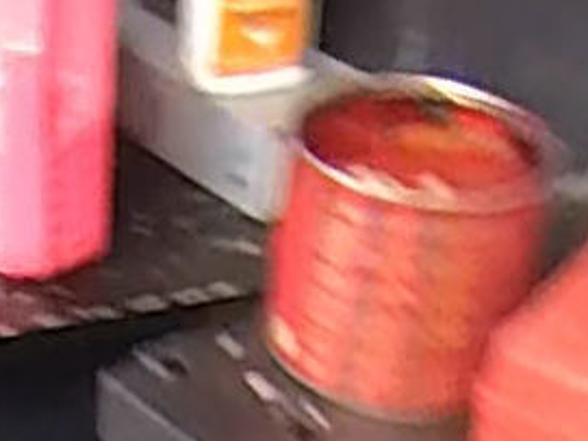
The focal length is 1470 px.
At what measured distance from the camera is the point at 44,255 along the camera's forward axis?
3.297 ft

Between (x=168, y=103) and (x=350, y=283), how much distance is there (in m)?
0.47

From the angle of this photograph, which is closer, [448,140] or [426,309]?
[426,309]

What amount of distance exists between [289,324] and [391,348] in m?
0.05

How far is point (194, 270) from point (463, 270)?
0.50m

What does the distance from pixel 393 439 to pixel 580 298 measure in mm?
85

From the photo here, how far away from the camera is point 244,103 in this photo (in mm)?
1040

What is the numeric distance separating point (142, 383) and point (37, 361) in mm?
330

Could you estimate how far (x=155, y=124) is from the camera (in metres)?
1.01

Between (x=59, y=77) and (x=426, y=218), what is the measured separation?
1.393 ft

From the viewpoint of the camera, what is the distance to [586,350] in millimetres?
493

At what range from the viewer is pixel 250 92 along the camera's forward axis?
40.57 inches

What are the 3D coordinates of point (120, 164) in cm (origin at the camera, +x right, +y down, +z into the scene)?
(-12.1, -3.9, 102.9)

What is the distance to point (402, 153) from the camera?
60.4 centimetres

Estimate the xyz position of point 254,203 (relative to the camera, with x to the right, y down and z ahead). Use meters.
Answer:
(-0.027, -0.012, 1.038)

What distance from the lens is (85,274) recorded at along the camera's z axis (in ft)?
3.06

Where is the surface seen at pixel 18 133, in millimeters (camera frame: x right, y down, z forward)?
(-173, -55, 927)

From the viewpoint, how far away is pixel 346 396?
21.93 inches

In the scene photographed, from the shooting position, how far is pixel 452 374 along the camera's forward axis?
536 millimetres
